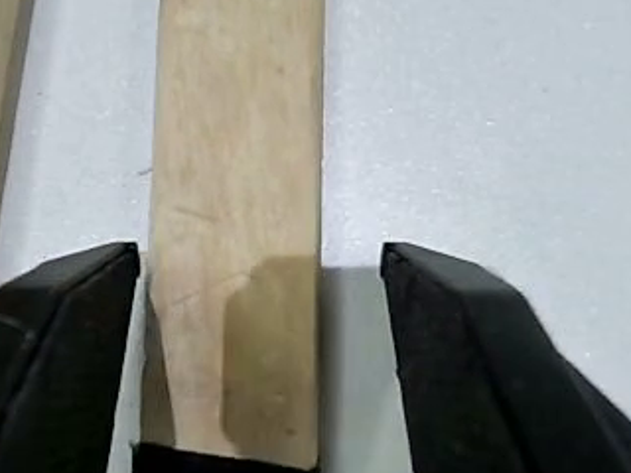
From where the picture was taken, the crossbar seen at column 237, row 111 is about 0.097 meters away.
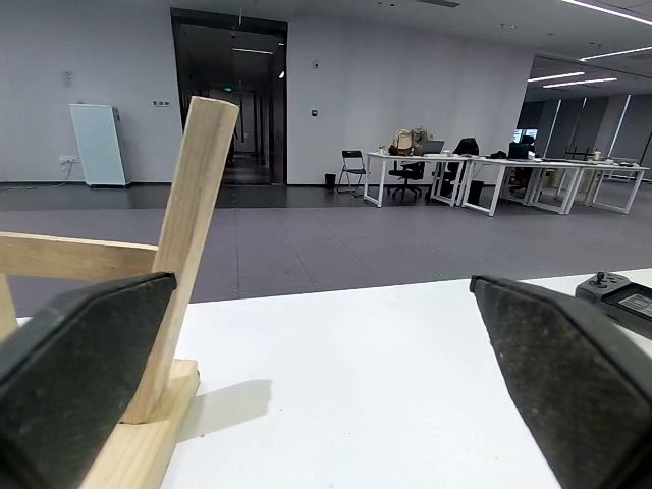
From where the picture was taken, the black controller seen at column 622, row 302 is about 0.407 meters away.
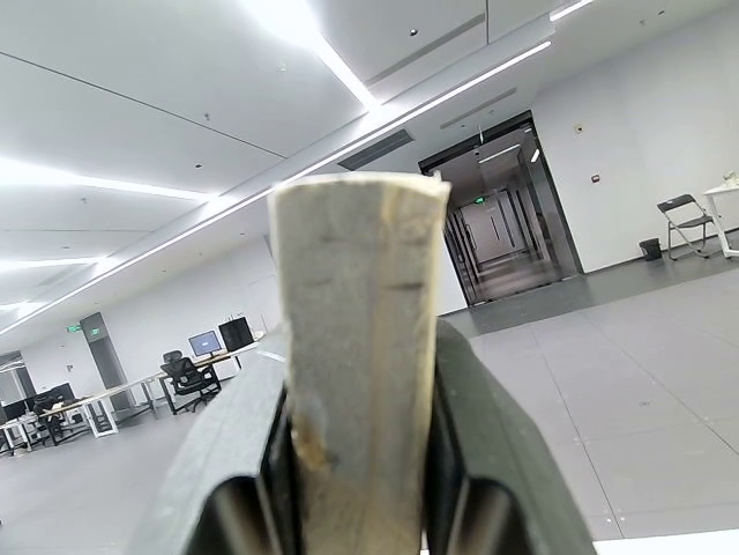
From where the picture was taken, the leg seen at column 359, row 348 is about 0.060 meters away.
